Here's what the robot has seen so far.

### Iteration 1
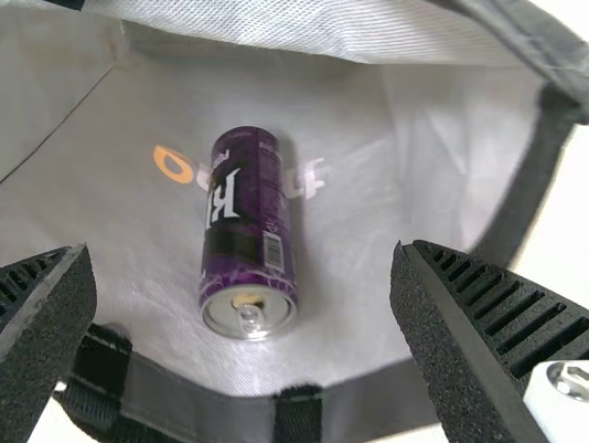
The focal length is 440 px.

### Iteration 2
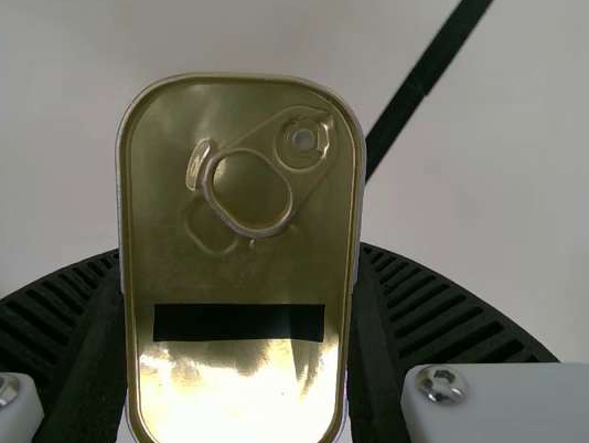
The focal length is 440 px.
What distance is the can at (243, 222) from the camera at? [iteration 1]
269 mm
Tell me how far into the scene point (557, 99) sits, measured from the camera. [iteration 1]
104 mm
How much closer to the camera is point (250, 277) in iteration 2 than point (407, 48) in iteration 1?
41 mm
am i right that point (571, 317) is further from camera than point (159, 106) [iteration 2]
Yes
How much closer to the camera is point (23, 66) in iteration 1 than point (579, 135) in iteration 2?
74 mm
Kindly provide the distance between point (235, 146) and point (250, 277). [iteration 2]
30 mm
